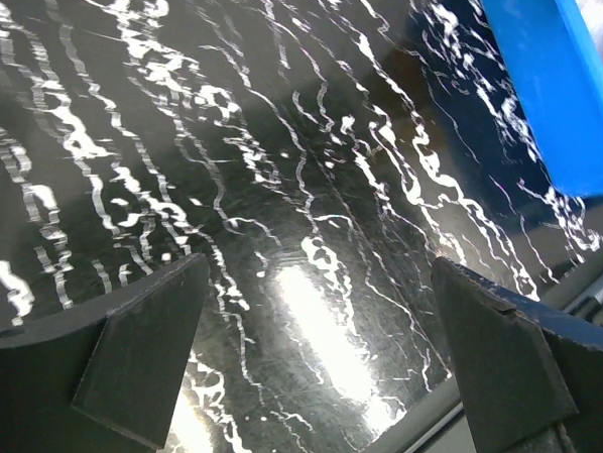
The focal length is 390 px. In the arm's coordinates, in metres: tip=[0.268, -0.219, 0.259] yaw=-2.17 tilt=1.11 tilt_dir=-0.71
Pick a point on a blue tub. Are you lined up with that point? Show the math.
Blue tub: pixel (588, 132)
Spot straight below the gripper: (263, 293)
Error right in the image: about 0.312 m
Error up in the image: about 0.165 m
Image right, in the arm's axes = (cos(yaw), sin(yaw)) = (cos(-2.17), sin(-2.17)) = (-0.564, -0.826)
Image up, in the arm's axes = (-sin(yaw), cos(yaw)) = (0.826, -0.564)
Move = error right * image right + error up * image up = 0.312 * (-0.564, -0.826) + 0.165 * (0.826, -0.564) = (-0.040, -0.351) m
New position = tip + move = (0.268, -0.219) + (-0.040, -0.351) = (0.228, -0.570) m
Length of the move = sqrt((-0.040)^2 + (-0.351)^2) = 0.353 m
Lined up (within 0.02 m)? 0.353 >= 0.02, so no
